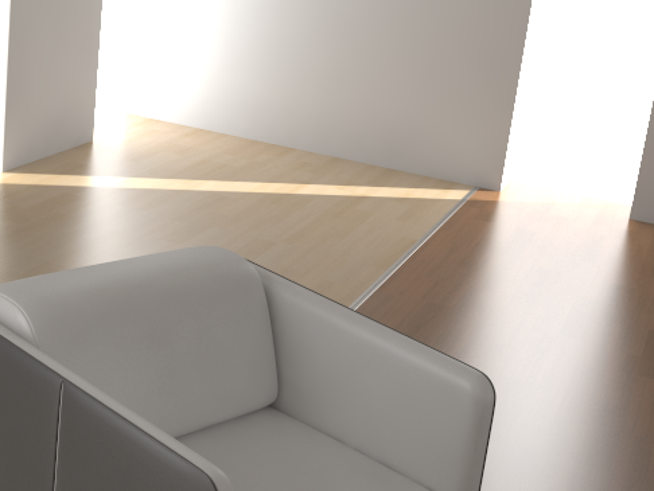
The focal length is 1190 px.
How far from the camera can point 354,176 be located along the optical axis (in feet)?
20.9

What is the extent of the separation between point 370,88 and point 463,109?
1.76ft

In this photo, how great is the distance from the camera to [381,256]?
17.0 feet

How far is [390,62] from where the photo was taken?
6.48 m

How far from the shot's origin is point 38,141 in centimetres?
592

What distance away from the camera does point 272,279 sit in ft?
9.45

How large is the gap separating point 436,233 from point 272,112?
1613 millimetres

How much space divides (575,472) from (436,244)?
2.05 m

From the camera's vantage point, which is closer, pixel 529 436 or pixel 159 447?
pixel 159 447

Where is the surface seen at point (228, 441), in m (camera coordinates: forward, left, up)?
(2.69, 0.22, -0.44)

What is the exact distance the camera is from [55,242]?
4.86 m

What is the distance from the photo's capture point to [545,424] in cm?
381

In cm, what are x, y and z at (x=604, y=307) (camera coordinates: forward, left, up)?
(492, -115, -26)

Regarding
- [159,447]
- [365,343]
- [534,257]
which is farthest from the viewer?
[534,257]

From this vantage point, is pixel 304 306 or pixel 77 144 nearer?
pixel 304 306

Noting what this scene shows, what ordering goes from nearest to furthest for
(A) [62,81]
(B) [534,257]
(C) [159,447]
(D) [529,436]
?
(C) [159,447] < (D) [529,436] < (B) [534,257] < (A) [62,81]

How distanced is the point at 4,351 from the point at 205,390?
50 cm

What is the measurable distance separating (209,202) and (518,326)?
173 cm

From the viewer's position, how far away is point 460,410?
250 centimetres

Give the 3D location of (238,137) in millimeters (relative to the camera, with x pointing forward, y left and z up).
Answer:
(6883, 507, 622)

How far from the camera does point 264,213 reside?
5.57m

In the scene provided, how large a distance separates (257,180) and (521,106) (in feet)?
5.09

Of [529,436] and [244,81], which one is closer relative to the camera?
[529,436]
